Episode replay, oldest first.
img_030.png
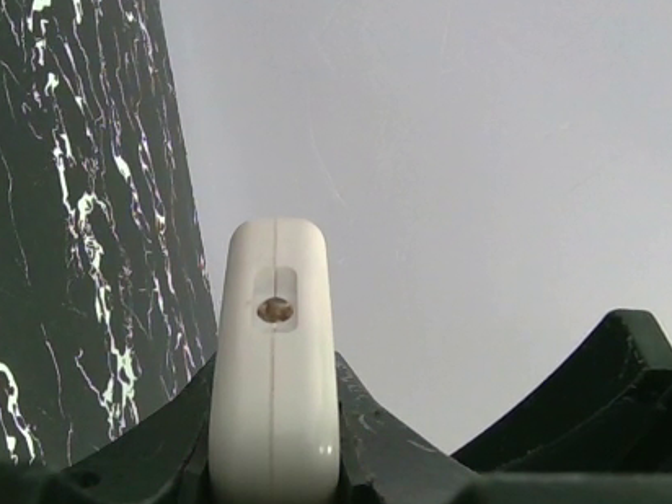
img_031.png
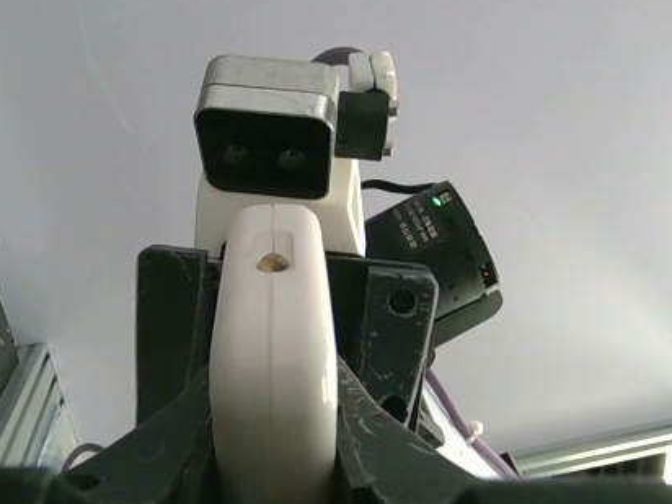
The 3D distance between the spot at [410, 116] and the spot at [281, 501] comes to 0.633 metres.
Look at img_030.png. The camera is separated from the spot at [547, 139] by 0.704 metres.
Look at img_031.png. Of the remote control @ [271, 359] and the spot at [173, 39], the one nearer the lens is the remote control @ [271, 359].
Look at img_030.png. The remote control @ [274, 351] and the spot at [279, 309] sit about 0.009 metres from each other.
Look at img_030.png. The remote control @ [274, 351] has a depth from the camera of 0.091 metres.
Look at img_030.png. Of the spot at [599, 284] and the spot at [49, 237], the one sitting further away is the spot at [599, 284].
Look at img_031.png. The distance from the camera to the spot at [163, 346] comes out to 0.190 metres.
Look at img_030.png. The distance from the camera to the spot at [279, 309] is 0.098 metres.
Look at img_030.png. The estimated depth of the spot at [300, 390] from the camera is 0.086 metres.
